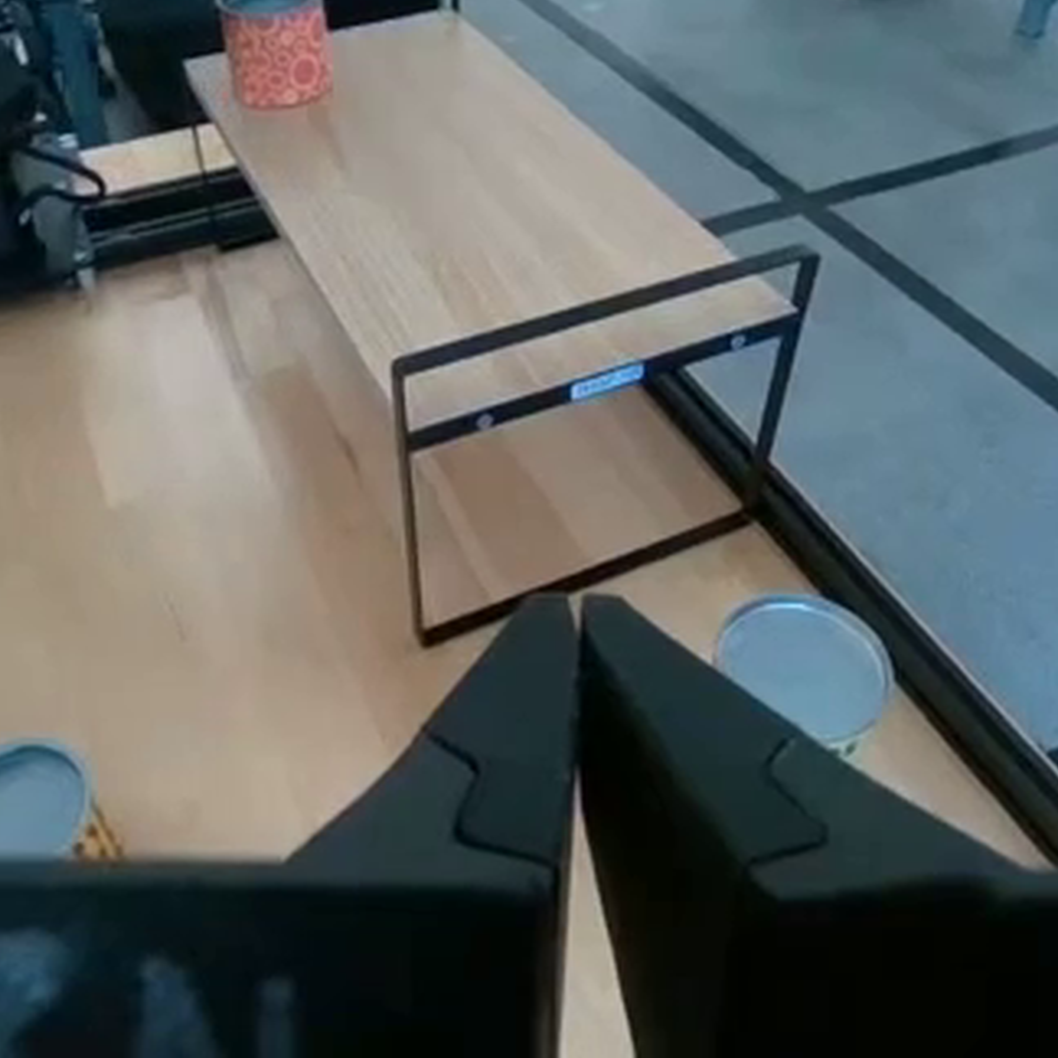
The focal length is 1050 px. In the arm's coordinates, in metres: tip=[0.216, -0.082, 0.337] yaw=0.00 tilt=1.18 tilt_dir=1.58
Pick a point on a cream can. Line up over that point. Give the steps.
Cream can: at (801, 667)
Spot straight below the gripper: below the image
Gap right in the image ≈ 0.115 m
Gap up in the image ≈ 0.181 m
Image right, in the arm's axes = (cos(yaw), sin(yaw)) = (cos(0.00), sin(0.00)) = (1.000, 0.000)
Image up, in the arm's axes = (-sin(yaw), cos(yaw)) = (0.000, 1.000)
Move = gap right × image right + gap up × image up = 0.115 × (1.000, 0.000) + 0.181 × (0.000, 1.000) = (0.115, 0.181) m
Target = tip + move = (0.216, -0.082) + (0.115, 0.181) = (0.331, 0.099) m
Distance to move = √(0.115² + 0.181²) = 0.214 m
Lined up before the move (within 0.02 m)? 0.214 ≥ 0.02, so no
